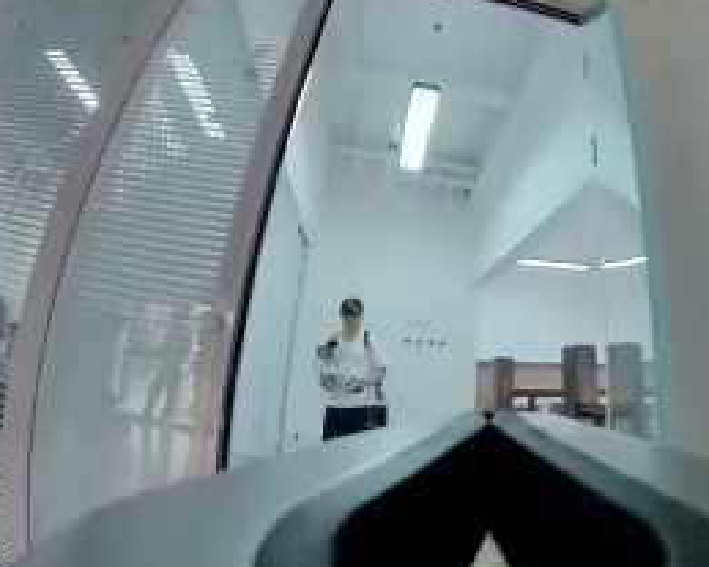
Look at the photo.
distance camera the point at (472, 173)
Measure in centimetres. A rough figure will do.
Maybe 428 centimetres.

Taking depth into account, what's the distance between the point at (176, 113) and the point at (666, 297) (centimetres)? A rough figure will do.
approx 139 centimetres

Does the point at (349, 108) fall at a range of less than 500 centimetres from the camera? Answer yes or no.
Yes.

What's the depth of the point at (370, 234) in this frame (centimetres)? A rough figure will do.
About 429 centimetres from the camera.

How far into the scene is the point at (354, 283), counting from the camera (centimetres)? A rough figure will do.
I'd say 420 centimetres.

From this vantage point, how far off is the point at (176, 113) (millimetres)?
Roughly 1049 millimetres.

